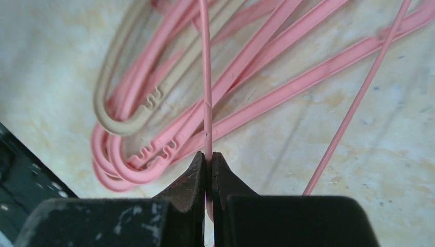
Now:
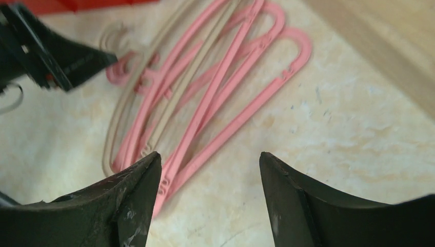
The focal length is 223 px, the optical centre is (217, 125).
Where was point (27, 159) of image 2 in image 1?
[4, 64]
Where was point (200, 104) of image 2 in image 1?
[244, 49]
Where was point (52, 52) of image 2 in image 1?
out of view
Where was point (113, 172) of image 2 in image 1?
[106, 113]
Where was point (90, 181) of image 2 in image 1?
[78, 113]
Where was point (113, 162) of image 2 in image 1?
[108, 98]
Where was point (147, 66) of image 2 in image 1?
out of view
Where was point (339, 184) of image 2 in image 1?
[406, 211]
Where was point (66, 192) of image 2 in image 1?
[48, 119]
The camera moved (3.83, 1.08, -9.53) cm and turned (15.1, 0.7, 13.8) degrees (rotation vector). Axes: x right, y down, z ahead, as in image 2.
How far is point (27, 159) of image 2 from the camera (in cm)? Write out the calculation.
Match in image 1: (4, 64)
Lens distortion: small
Corrected for the turn = (4, 64) rotated by (-15.1, -0.7, -13.8) degrees = (-1, 176)
Shift in x = -1 − 27 = -28 px
Pixels from centre = -1 − 217 = -218 px
Depth = (focal length × move right − pixels from centre × move ahead) ÷ shift = (223 × 3.83 − (-218) × (-9.53)) ÷ (-28) = (854.09 − 2077.54) ÷ (-28) = -1223.45 ÷ (-28) = 43.7 cm
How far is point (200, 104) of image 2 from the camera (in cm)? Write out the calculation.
Match in image 1: (244, 49)
Lens distortion: small
Corrected for the turn = (244, 49) rotated by (-15.1, -0.7, -13.8) degrees = (229, 106)
Shift in x = 229 − 200 = 29 px
Pixels from centre = 229 − 217 = 12 px
Depth = (focal length × move right − pixels from centre × move ahead) ÷ shift = (223 × 3.83 − 12 × (-9.53)) ÷ 29 = (854.09 − (-114.36)) ÷ 29 = 968.45 ÷ 29 = 33.4 cm
